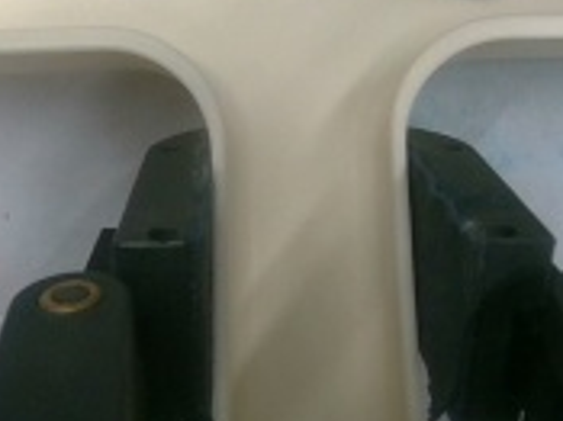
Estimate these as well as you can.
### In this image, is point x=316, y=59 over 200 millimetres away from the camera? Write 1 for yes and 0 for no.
0

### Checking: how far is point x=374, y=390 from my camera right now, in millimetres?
About 101 millimetres from the camera.

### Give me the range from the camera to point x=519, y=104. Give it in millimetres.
The depth is 112 millimetres.

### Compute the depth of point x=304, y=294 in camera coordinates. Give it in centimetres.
Roughly 10.2 centimetres.

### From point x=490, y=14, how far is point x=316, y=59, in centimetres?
approx 2.6 centimetres

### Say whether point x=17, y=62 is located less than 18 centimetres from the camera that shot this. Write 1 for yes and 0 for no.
1

